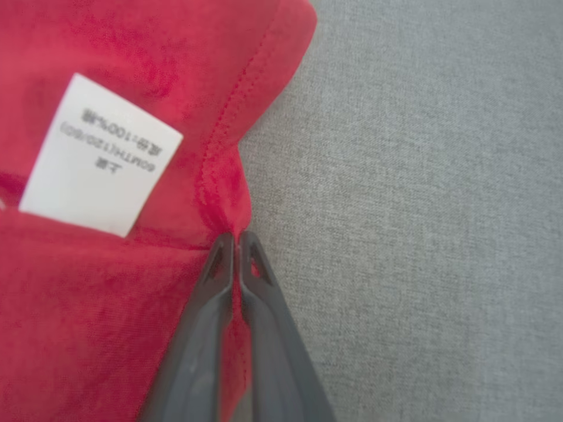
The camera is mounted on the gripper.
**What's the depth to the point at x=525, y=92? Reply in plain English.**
Seen from the camera, the point at x=525, y=92 lies at a depth of 16.3cm.

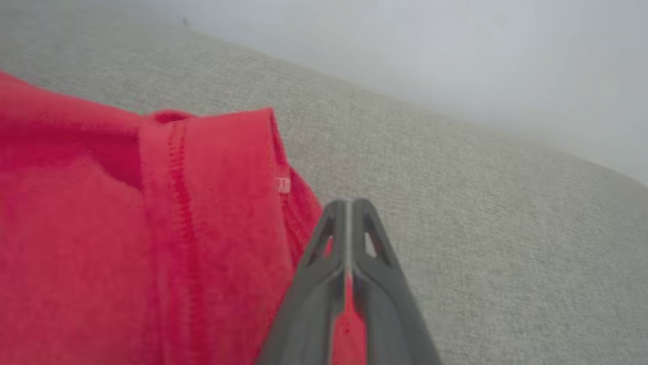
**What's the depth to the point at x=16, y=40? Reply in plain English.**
Seen from the camera, the point at x=16, y=40 lies at a depth of 19.6cm.

